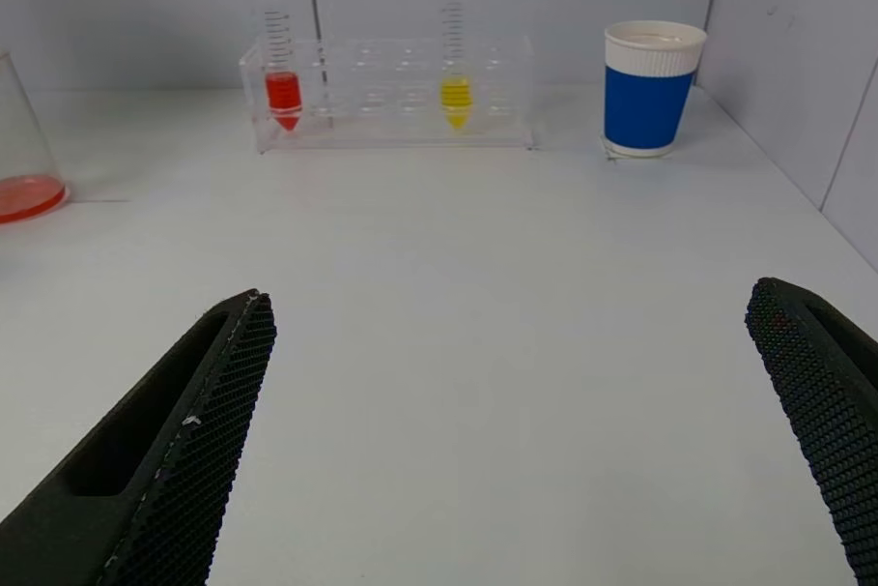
The span of the blue paper cup along its longest direction is 0.111 metres.
The breadth of the blue paper cup is about 0.062 metres.
The blue paper cup lies at roughly 0.455 metres from the camera.
